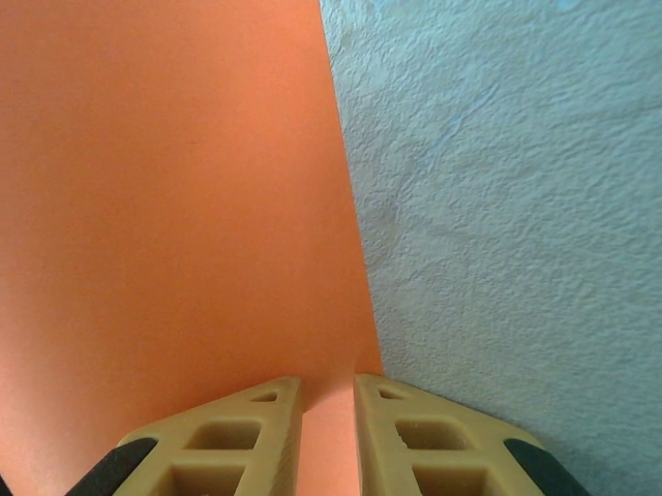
Distance (the surface at <181, 331>, the surface at <534, 395>): 6.7 centimeters
Distance (the surface at <62, 261>, the surface at <226, 125>): 4.1 centimeters
Distance (the surface at <151, 361>, the surface at <277, 135>): 5.2 centimeters
estimated depth of the surface at <534, 395>: 6.4 centimeters
the surface at <176, 220> distance from viewpoint: 8.0 centimeters
the surface at <277, 135> distance to camera: 7.4 centimeters
the surface at <181, 331> distance to camera: 8.4 centimeters
